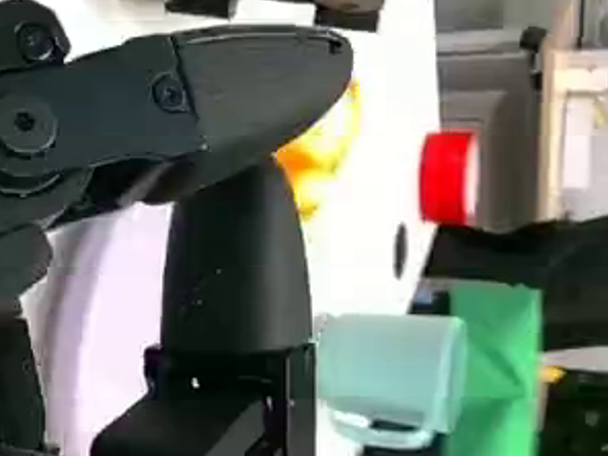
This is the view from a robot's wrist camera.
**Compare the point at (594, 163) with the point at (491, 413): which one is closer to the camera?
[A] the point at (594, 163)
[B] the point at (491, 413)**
B

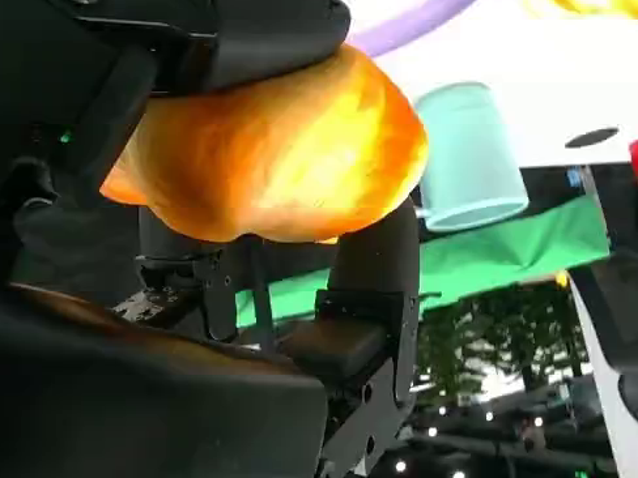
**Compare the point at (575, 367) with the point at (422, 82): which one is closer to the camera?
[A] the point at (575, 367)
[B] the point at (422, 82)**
B

